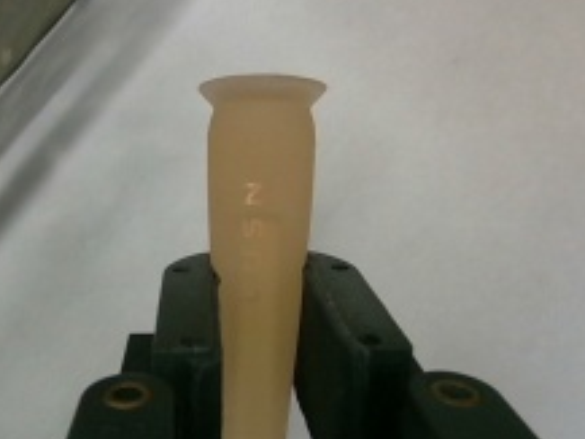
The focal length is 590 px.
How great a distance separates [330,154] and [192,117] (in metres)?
0.039

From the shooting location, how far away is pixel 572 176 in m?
0.177

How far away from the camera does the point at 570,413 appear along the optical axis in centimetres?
16.0

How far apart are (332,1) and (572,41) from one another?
0.236 ft

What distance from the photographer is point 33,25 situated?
5.69 inches

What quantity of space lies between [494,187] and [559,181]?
0.019 meters

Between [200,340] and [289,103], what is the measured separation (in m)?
0.036

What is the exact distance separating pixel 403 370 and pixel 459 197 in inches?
4.13

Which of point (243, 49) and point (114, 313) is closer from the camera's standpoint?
point (114, 313)

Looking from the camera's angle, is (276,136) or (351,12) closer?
(276,136)

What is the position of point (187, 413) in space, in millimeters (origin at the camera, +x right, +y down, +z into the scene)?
(-13, 23, 68)

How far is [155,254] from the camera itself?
0.147 m

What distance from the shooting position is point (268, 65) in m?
0.166

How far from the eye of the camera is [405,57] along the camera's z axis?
0.176 metres

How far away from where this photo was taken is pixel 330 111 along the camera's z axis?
16.7 centimetres

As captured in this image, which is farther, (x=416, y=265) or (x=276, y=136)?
(x=416, y=265)

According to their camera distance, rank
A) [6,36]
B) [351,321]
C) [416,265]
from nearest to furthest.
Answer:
[351,321], [6,36], [416,265]

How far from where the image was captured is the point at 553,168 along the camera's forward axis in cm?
17.7

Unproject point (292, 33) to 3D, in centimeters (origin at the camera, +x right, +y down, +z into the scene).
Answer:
(-0.1, -5.2, 17.0)

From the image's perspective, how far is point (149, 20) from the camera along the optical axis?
0.533 feet

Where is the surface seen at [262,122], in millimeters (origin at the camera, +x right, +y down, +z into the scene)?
(-4, -13, 83)

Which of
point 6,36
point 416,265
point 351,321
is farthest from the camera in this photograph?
point 416,265

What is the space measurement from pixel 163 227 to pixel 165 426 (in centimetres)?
9.5
